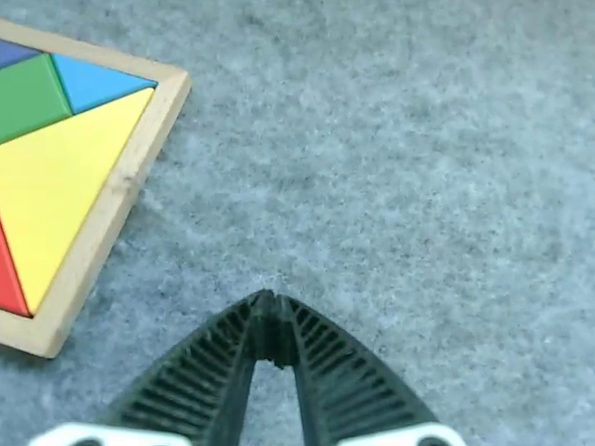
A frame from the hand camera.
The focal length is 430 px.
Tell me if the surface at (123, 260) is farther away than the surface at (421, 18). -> No
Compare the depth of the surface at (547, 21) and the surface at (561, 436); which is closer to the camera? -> The surface at (561, 436)
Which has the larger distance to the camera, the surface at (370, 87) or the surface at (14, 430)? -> The surface at (370, 87)
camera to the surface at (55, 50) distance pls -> 18.7 centimetres
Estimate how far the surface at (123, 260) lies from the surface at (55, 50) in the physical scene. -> 9.9 centimetres
